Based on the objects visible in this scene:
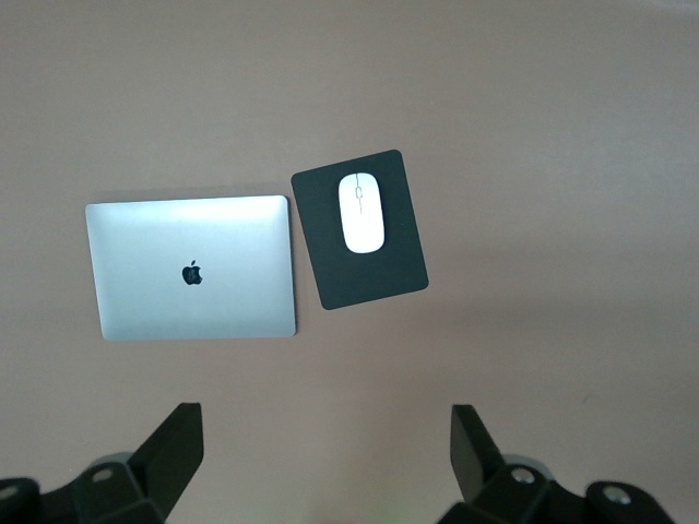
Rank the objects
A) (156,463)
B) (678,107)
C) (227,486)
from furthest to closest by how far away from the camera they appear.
(227,486) → (678,107) → (156,463)

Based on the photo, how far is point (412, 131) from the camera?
601mm

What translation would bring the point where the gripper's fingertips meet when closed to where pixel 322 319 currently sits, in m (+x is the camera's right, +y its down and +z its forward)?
(-0.036, 0.018, 0.481)

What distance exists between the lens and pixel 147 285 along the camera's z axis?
63.8 cm

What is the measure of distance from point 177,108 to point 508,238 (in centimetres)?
51.6

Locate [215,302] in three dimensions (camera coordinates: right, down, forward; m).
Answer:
(-0.207, 0.055, 0.639)

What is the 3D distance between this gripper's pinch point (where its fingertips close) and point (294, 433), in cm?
55.7

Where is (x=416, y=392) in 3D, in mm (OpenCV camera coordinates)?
(99, 196, 659)

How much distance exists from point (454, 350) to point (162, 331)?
0.451 meters

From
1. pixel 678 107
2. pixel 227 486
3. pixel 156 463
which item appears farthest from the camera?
pixel 227 486

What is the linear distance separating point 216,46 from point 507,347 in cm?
61.1

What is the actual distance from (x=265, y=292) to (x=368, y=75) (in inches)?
13.55

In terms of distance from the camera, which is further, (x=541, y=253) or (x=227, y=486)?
(x=227, y=486)

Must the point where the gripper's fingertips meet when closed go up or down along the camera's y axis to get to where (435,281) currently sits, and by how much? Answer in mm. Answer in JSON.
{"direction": "up", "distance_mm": 41}

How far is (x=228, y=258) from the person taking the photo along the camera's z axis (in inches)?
24.70

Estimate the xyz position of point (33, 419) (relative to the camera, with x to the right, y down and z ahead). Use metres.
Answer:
(-0.521, 0.250, 0.685)

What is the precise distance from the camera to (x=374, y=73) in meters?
0.591

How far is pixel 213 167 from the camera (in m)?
0.617

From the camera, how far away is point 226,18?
58.6 centimetres

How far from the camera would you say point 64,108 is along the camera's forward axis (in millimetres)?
611

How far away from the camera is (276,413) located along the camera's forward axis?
0.671m

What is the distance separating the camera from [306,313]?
645 millimetres

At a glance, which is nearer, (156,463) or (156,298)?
(156,463)

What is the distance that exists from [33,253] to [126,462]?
68.3cm

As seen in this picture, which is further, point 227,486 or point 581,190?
point 227,486

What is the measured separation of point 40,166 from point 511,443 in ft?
2.743

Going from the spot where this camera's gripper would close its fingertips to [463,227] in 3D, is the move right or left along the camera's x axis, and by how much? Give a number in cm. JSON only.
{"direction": "right", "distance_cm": 17.2}
